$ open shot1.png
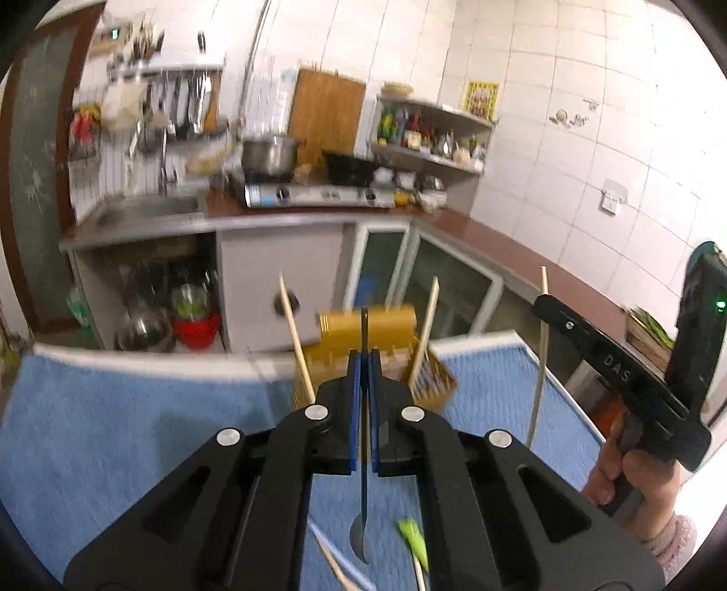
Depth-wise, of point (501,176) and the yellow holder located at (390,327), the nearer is the yellow holder located at (390,327).
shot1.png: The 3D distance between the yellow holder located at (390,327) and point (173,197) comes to 1.17 meters.
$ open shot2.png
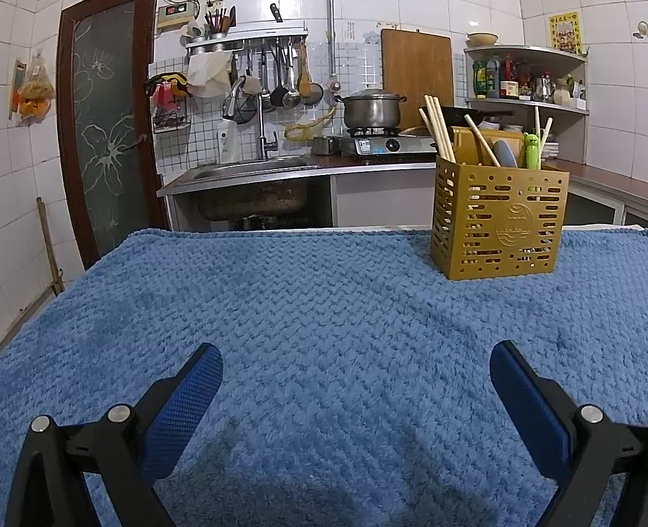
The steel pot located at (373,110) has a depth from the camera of 1.21 meters.
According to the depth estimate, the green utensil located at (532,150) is 0.33 meters from the camera.
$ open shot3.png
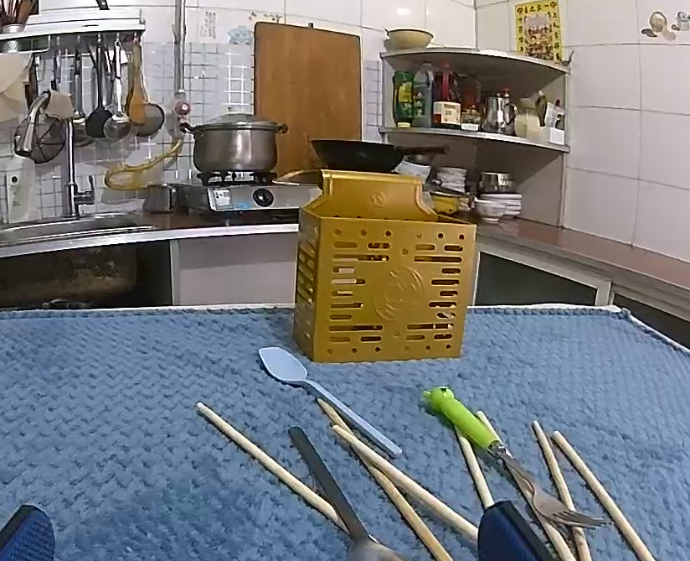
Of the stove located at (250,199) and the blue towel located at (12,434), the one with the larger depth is the stove.
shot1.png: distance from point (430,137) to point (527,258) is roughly 0.97 meters
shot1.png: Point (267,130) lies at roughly 1.24 meters from the camera.
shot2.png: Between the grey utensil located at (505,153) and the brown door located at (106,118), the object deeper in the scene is the brown door.
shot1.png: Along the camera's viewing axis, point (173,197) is 0.96 meters out.
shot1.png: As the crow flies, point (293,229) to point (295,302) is 0.36 meters.
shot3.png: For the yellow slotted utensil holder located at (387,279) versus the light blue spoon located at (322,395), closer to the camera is the light blue spoon.
